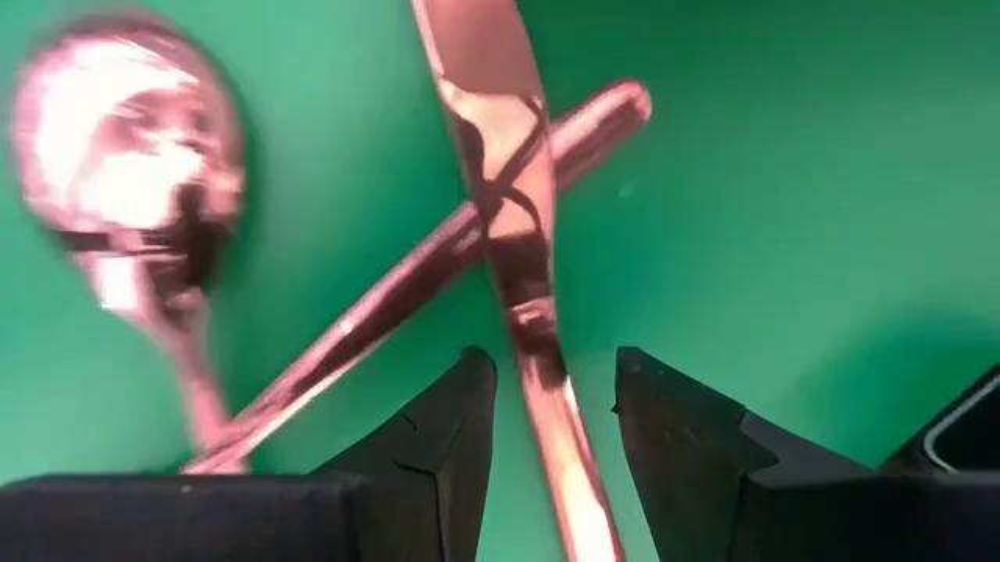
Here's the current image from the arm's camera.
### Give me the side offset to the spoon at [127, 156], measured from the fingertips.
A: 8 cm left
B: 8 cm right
A: 8 cm left

